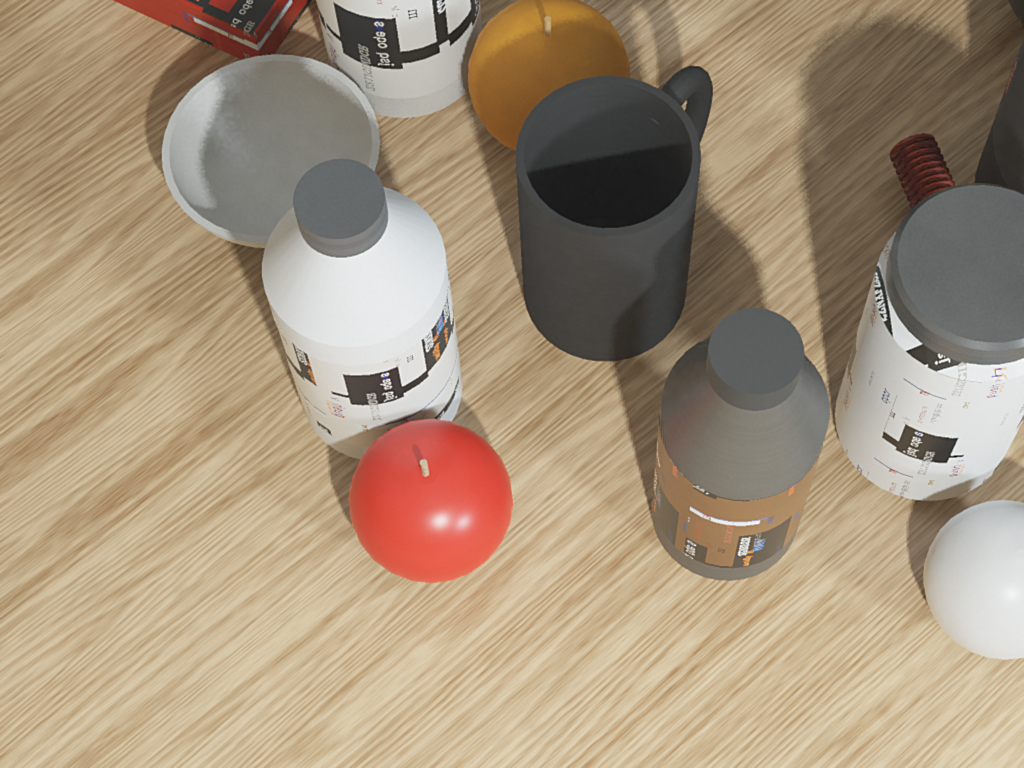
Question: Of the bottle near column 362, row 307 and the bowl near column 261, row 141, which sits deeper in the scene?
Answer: The bowl.

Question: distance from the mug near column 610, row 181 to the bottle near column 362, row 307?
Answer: Straight line: 15.3 centimetres.

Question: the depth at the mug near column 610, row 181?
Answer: I'd say 76.2 centimetres.

